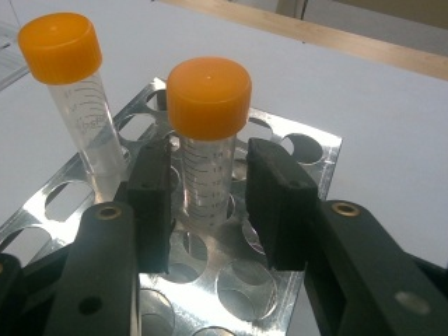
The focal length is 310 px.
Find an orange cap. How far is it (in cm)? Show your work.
Location: (58, 44)
Edges: (26, 58), (96, 38)
Apparent size = √((96 − 26)² + (58 − 38)²) = 73 px
Real size ≈ 1.9 cm
Distance from the camera = focal length × real size / apparent size = 310 × 1.9 / 73 = 8.1 cm
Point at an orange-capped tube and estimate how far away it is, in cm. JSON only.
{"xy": [209, 81], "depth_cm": 6.5}
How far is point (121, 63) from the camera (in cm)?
30.4
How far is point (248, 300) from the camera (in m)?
0.094
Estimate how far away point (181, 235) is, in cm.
10.4
